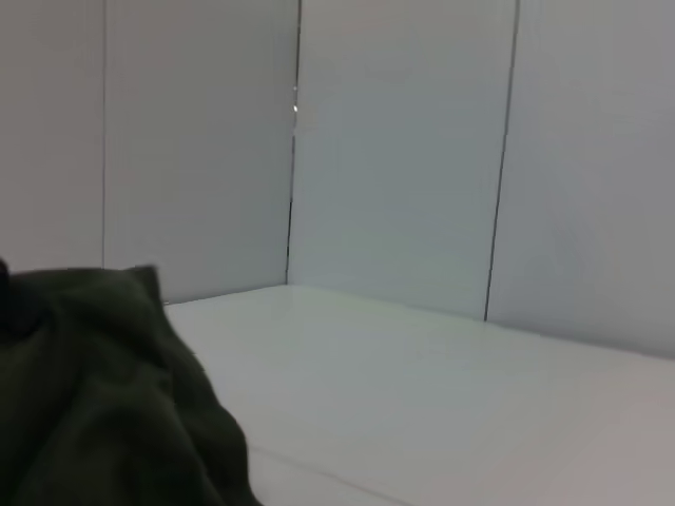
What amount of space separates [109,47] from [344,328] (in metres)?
0.488

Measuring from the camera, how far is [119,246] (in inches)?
35.58

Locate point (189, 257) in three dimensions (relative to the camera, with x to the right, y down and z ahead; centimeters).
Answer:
(-24.6, 0.5, 101.4)

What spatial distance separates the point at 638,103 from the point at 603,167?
9.2 centimetres

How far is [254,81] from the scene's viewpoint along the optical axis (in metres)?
1.078

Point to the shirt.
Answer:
[96,401]

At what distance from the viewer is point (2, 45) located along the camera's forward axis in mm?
734

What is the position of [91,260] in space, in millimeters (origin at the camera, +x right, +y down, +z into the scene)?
(-342, 9, 870)

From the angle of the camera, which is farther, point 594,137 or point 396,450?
point 594,137

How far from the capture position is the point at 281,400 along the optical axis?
587mm

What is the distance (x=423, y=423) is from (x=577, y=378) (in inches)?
9.91

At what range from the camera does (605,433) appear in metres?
0.548

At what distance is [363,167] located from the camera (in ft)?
3.631

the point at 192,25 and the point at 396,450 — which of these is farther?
the point at 192,25

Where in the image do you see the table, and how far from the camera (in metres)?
(443, 401), 0.607 metres

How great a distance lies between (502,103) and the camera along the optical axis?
961 mm

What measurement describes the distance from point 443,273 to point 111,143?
21.26 inches

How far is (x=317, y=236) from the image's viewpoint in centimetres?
117.7

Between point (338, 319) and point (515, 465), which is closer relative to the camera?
point (515, 465)
